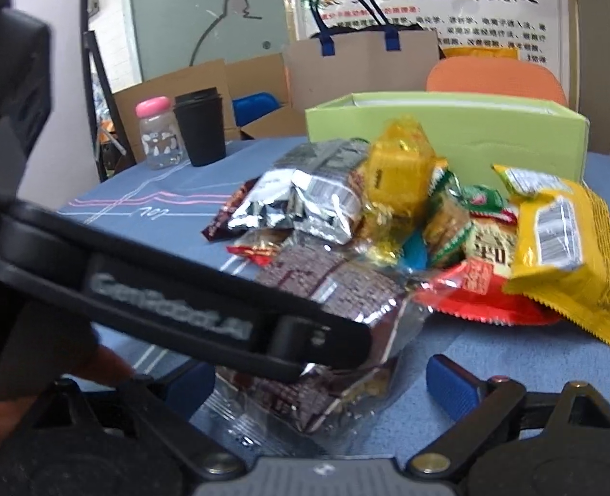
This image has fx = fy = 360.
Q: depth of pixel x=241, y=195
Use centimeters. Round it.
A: 29
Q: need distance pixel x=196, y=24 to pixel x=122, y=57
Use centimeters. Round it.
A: 53
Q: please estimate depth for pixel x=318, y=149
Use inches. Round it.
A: 10
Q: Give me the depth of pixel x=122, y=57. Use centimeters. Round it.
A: 151
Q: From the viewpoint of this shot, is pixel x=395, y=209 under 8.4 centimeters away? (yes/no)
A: no
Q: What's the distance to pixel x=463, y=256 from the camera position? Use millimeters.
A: 184
